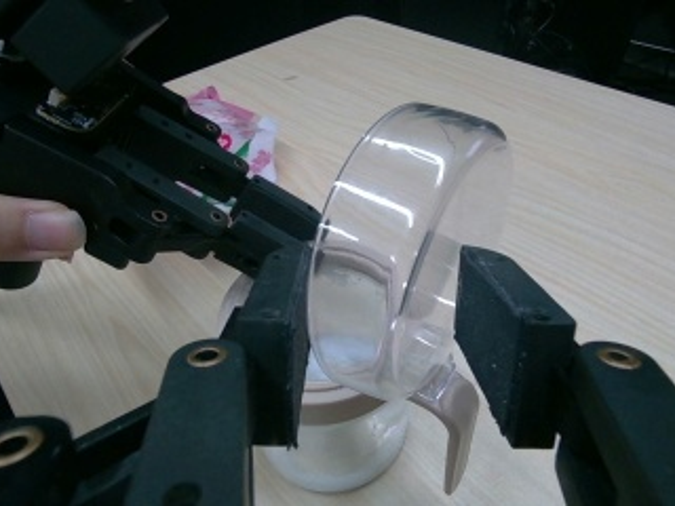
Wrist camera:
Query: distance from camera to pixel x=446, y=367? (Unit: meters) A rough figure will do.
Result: 0.16
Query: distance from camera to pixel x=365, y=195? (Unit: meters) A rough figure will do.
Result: 0.09
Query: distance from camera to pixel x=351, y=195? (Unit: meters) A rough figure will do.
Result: 0.09
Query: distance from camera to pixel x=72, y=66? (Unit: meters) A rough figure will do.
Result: 0.14
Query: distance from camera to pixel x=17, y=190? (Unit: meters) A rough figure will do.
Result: 0.15
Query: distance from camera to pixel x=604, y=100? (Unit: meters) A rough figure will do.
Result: 0.48
